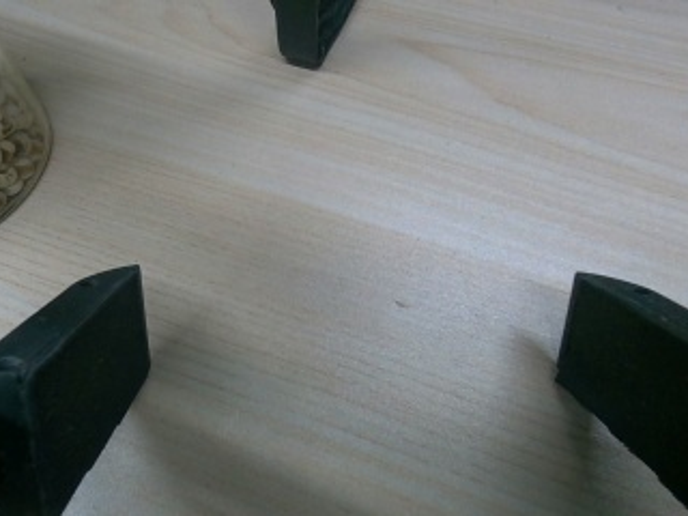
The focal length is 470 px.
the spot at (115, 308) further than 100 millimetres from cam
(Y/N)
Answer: N
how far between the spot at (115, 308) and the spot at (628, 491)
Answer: About 99 millimetres, straight-line.
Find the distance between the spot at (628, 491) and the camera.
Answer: Close to 92 millimetres.
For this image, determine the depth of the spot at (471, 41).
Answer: Depth: 151 millimetres.
